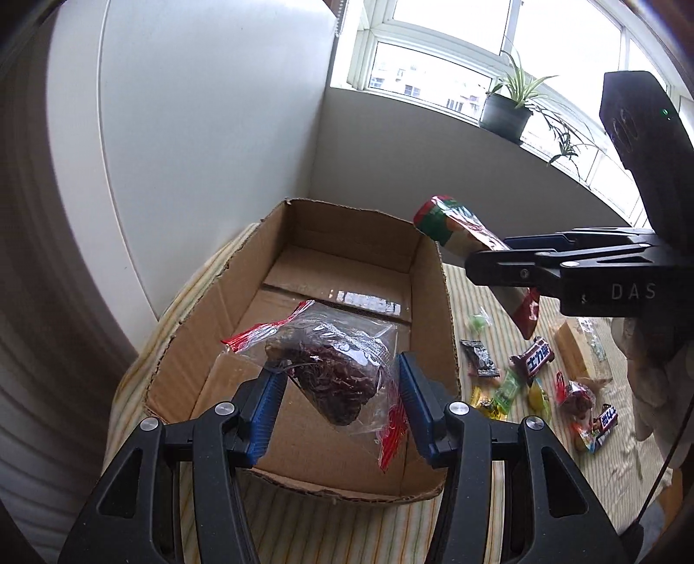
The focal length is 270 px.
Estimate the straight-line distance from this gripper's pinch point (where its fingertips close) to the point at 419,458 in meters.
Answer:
0.092

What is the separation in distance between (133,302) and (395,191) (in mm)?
687

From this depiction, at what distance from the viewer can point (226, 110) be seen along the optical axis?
0.210m

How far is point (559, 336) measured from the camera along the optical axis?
0.271m

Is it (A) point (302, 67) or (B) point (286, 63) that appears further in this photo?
(A) point (302, 67)

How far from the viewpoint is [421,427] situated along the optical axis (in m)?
0.075

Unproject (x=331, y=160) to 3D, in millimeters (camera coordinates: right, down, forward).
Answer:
(-30, -347, 668)

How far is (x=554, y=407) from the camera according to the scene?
0.662 ft

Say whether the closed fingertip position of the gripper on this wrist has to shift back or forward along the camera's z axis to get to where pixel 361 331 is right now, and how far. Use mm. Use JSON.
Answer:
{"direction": "back", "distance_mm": 22}

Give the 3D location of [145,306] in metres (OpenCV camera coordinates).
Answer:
(-0.154, 0.015, 0.168)

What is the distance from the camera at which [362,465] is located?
151 millimetres

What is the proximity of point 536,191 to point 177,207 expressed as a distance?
86.5 cm

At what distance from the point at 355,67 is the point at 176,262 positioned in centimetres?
132.3

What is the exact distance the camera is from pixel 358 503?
0.089 meters

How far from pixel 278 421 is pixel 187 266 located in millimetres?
171

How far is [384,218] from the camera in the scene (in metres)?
0.283

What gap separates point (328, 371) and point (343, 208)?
0.223 metres

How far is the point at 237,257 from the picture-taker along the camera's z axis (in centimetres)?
19.9

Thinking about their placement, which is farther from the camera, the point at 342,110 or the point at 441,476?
the point at 342,110

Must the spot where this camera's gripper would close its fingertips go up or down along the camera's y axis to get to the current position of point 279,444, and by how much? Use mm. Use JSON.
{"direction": "down", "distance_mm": 70}

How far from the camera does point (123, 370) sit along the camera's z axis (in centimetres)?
15.6

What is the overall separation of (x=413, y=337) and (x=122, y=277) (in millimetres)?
242

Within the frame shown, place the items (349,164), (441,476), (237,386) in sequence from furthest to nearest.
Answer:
1. (349,164)
2. (237,386)
3. (441,476)

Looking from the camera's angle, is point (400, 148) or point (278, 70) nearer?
point (278, 70)

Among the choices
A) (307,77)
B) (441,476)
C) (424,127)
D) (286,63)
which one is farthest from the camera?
(424,127)

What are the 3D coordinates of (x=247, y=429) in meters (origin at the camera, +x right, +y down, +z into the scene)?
(-0.028, 0.043, 0.069)

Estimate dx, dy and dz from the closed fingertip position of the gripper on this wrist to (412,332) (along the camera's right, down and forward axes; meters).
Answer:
(0.067, 0.007, 0.116)
